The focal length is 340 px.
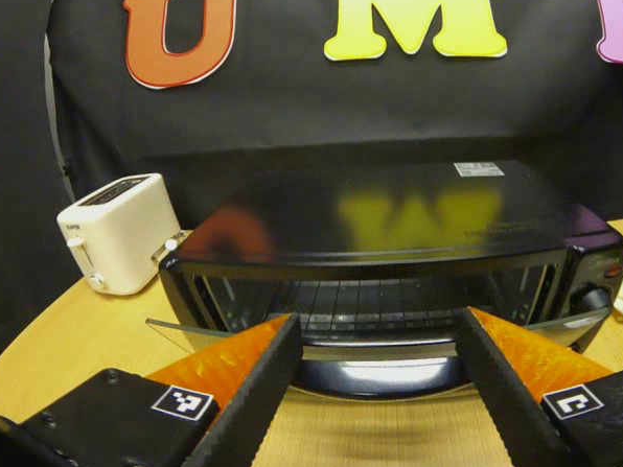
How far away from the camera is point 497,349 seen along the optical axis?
0.339ft

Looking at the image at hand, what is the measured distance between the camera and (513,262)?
15.9cm

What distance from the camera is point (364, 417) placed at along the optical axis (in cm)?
26.0

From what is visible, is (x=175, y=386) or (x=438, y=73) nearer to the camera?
(x=175, y=386)

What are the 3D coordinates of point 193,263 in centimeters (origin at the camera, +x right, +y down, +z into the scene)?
(-7.5, 2.3, 20.1)

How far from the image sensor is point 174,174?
1.974 feet

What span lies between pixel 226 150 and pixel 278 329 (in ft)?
1.594

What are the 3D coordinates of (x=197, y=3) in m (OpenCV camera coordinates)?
(-0.249, -0.463, 0.458)

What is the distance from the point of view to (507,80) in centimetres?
42.3

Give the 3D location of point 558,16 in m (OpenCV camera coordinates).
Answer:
(0.417, -0.429, 0.340)

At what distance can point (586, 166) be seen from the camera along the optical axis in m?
0.462

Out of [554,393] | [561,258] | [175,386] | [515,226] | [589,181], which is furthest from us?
[589,181]

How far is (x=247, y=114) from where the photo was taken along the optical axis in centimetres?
52.8

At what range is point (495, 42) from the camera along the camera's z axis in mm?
399

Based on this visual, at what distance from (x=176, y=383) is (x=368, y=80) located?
0.517 meters

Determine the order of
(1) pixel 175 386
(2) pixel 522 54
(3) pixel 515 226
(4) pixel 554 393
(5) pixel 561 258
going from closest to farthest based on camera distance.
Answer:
(4) pixel 554 393 → (1) pixel 175 386 → (5) pixel 561 258 → (3) pixel 515 226 → (2) pixel 522 54

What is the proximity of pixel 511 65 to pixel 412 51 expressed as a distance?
175mm

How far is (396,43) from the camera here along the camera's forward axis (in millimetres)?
437

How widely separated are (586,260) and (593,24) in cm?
59.1

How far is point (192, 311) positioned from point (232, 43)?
50.1 cm

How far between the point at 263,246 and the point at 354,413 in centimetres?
19.9

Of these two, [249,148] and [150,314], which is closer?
[150,314]

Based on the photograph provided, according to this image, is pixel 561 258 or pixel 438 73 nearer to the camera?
pixel 561 258
